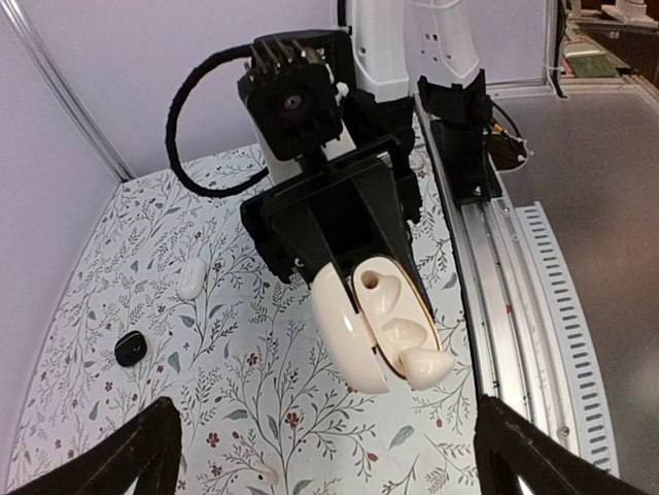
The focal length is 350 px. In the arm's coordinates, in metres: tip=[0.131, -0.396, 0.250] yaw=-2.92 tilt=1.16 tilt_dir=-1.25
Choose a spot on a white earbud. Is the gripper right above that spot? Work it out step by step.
White earbud: pixel (426, 366)
Spot straight below the gripper: (392, 466)
Gap right in the image ≈ 0.031 m
Gap up in the image ≈ 0.018 m
Image right, in the arm's axes = (cos(yaw), sin(yaw)) = (cos(-2.92), sin(-2.92)) = (-0.976, -0.220)
Image up, in the arm's axes = (-sin(yaw), cos(yaw)) = (0.220, -0.976)
Move = gap right * image right + gap up * image up = 0.031 * (-0.976, -0.220) + 0.018 * (0.220, -0.976) = (-0.026, -0.024) m
Target = tip + move = (0.131, -0.396) + (-0.026, -0.024) = (0.105, -0.420) m
Distance to move = sqrt((-0.026)^2 + (-0.024)^2) = 0.035 m
Lined up (within 0.02 m)? 0.035 >= 0.02, so no
